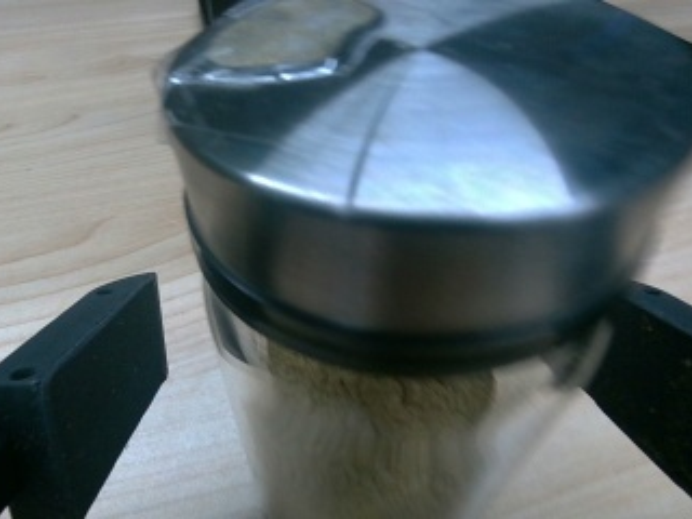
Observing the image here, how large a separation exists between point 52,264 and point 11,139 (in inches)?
3.80

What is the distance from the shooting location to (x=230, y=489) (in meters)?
0.106

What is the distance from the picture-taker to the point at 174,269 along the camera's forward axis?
165 millimetres

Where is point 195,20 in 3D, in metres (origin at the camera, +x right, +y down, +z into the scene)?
(-0.109, -0.173, 0.333)

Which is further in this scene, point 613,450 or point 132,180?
point 132,180

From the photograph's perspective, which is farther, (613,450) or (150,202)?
(150,202)

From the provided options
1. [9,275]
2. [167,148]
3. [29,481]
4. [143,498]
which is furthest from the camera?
[167,148]

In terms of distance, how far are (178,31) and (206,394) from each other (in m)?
0.281

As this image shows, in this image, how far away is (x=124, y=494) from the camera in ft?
0.375

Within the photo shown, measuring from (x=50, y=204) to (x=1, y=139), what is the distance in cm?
6.4

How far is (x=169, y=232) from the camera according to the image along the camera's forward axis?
0.583ft

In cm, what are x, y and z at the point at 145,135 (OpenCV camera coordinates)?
(-9.8, -6.1, 22.4)

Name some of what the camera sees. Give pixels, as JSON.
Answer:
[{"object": "jar", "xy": [409, 217]}]

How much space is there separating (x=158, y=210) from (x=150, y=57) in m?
0.154

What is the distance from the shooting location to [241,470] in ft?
0.357

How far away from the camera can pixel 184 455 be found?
0.122 m

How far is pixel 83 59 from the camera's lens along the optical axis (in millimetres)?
279

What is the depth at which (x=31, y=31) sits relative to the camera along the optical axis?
304mm
